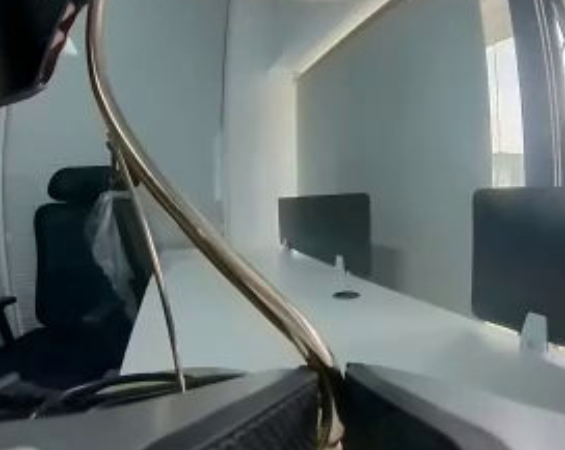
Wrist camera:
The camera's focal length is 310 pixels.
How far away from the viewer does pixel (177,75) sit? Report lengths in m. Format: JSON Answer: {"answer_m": 1.619}
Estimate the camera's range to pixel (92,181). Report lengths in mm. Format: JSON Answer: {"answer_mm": 1371}
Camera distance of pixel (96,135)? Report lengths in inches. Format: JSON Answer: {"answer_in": 59.3}
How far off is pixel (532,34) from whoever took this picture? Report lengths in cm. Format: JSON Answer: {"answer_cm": 54.1}
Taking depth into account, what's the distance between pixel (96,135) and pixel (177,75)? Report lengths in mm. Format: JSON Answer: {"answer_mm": 523}
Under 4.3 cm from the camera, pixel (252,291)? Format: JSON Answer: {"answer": false}
